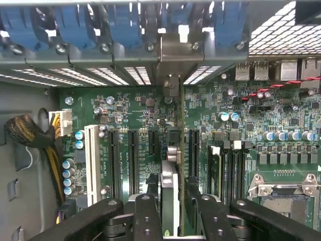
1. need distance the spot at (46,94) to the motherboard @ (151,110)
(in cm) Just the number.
10.1
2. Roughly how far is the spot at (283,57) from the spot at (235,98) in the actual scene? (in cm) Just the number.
5.4
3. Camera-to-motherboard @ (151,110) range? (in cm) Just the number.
20.0
